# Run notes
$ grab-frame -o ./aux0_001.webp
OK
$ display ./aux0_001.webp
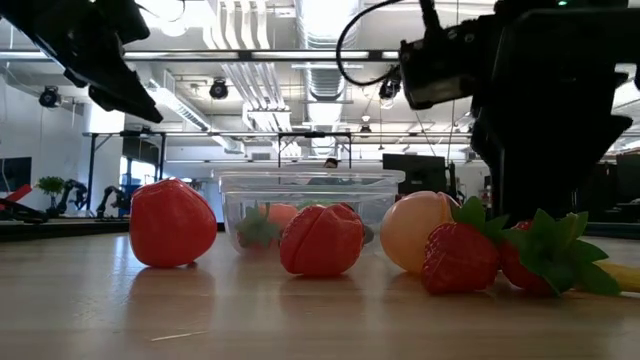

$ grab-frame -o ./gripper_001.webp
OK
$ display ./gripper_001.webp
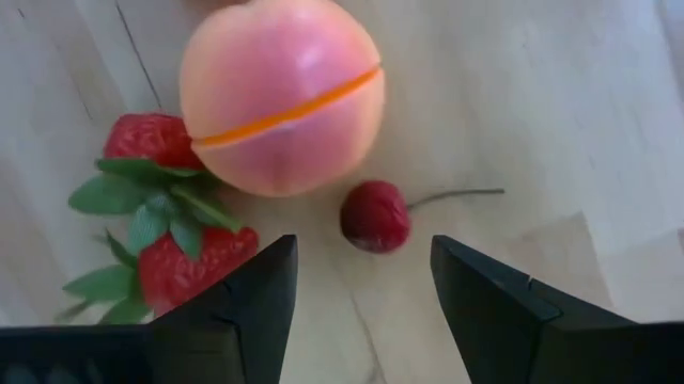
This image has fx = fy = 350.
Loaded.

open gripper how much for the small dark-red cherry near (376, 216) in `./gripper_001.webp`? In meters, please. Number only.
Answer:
0.021
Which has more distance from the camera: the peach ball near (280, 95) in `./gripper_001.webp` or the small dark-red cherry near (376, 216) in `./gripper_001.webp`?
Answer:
small dark-red cherry
